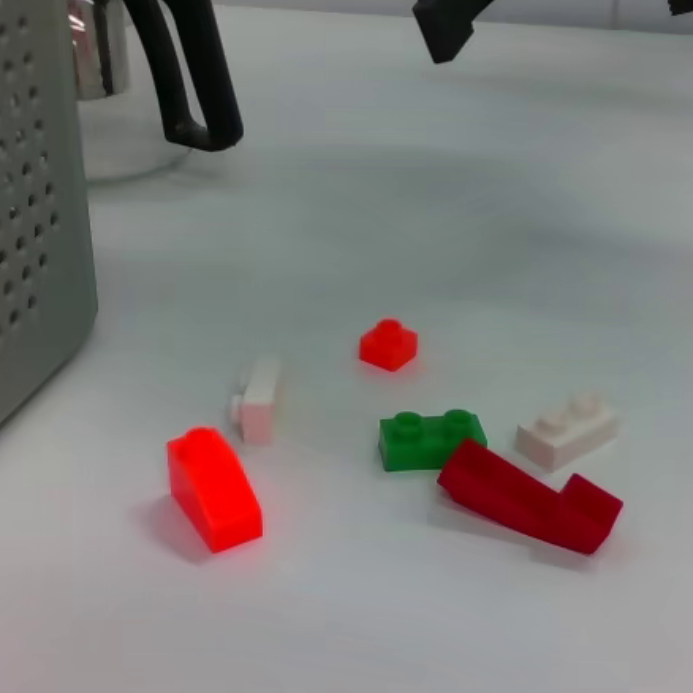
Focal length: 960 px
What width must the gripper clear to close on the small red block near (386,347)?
19 millimetres
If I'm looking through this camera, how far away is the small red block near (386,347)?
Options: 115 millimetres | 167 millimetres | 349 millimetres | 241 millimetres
349 millimetres
